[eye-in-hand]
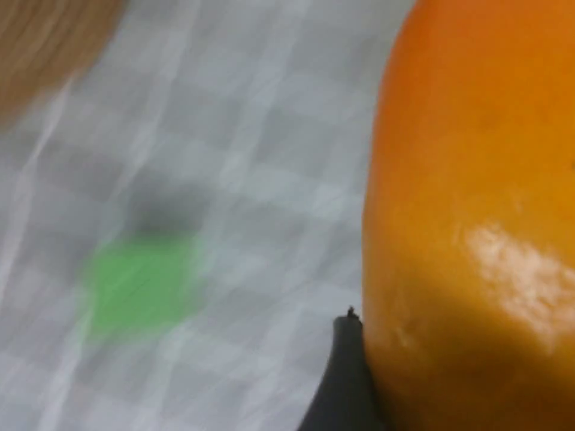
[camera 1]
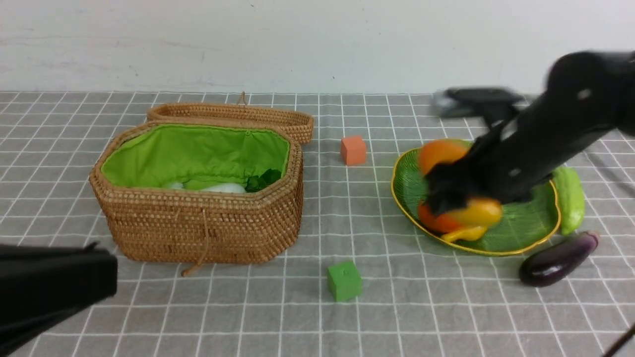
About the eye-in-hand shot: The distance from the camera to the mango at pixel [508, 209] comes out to 7.0 cm.
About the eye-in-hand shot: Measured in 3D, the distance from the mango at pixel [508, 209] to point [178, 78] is 21.7 cm.
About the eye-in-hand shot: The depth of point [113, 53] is 26.5 cm.
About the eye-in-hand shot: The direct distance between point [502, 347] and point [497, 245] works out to 1.4 cm.
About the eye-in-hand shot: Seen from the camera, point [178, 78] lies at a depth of 26.1 cm.
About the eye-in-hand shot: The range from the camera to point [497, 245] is 7.1 cm.
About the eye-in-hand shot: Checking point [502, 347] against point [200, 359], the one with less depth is point [502, 347].
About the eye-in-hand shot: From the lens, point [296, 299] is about 25.1 cm away.
